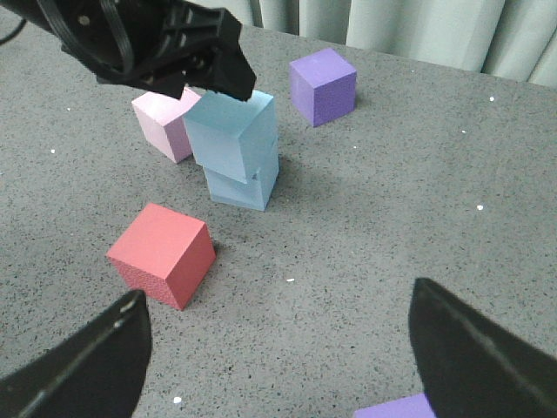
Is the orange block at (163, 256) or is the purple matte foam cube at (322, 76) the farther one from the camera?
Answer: purple matte foam cube
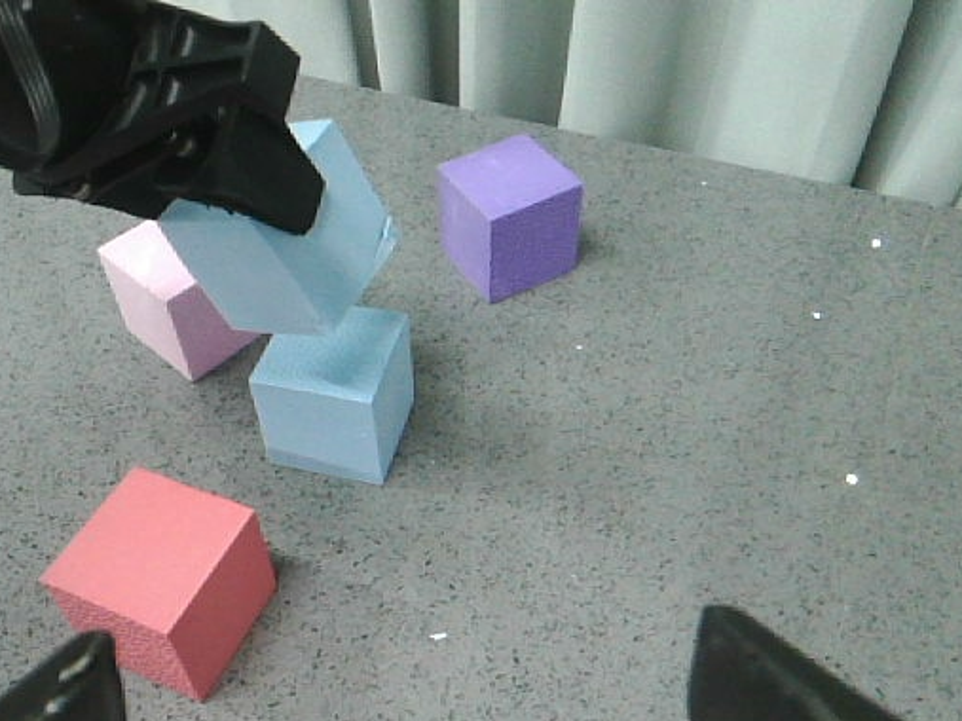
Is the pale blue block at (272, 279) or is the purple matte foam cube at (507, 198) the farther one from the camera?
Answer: purple matte foam cube
